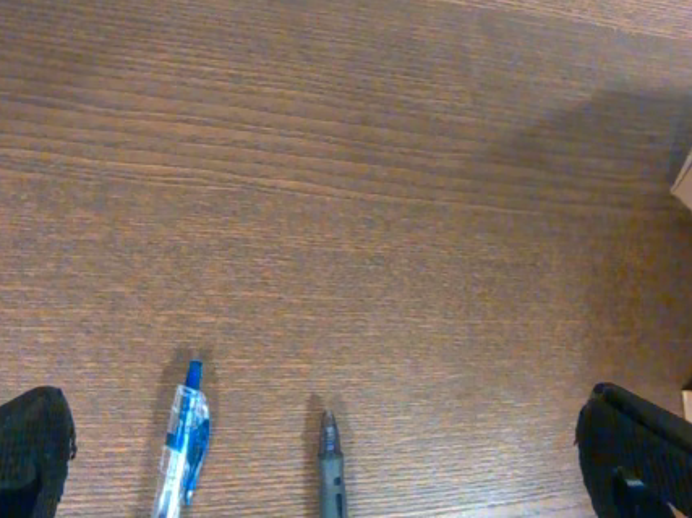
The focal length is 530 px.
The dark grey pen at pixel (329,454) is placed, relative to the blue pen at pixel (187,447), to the right in this shot.
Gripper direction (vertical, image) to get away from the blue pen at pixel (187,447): up.
